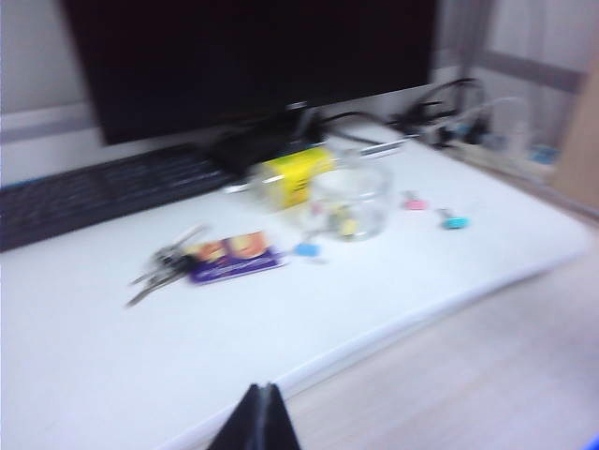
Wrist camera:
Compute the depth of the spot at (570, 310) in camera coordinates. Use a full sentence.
From the viewpoint of this photo, the spot at (570, 310) is 49.8 cm away.
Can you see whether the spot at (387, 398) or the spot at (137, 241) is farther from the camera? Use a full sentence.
Depth comparison of the spot at (387, 398) and the spot at (137, 241): the farther is the spot at (137, 241).
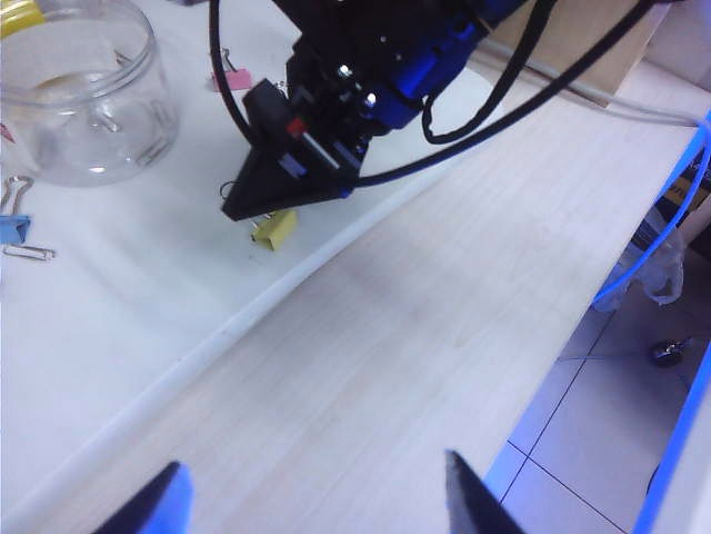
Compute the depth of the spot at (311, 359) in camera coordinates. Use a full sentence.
From the viewpoint of this photo, the spot at (311, 359) is 32.3 cm away.
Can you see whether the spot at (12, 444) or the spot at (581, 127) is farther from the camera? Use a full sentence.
Depth comparison of the spot at (12, 444) and the spot at (581, 127): the farther is the spot at (581, 127).
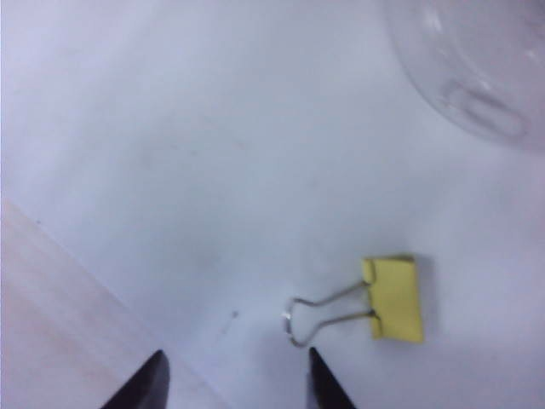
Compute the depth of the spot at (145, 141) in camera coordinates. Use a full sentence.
From the viewpoint of this photo, the spot at (145, 141) is 12.4 cm away.
